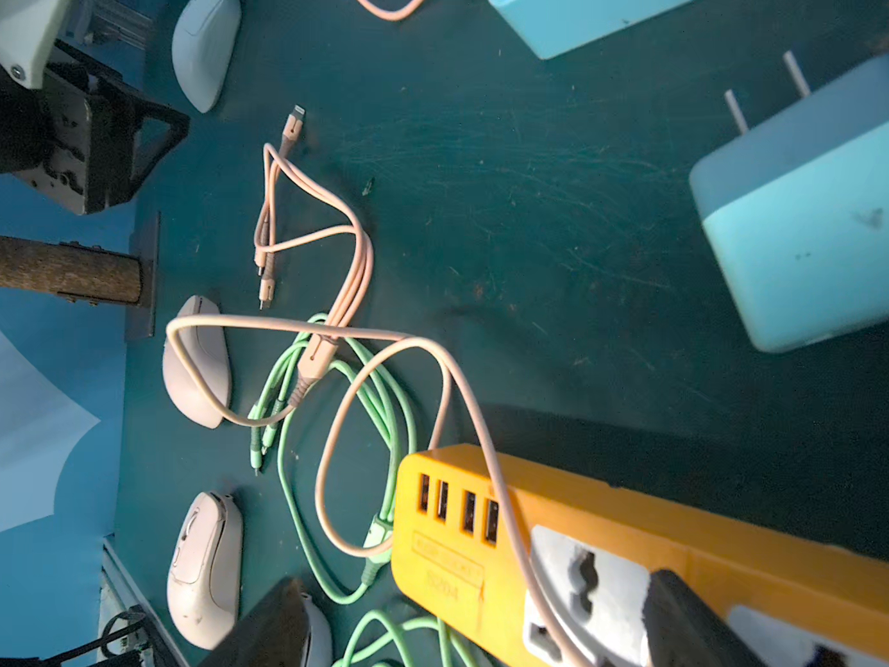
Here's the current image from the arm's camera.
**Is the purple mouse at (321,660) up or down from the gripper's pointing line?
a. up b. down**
b.

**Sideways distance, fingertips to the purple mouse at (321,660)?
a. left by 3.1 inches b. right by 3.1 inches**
a.

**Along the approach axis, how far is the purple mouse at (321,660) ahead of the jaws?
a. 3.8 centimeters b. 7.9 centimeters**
b.

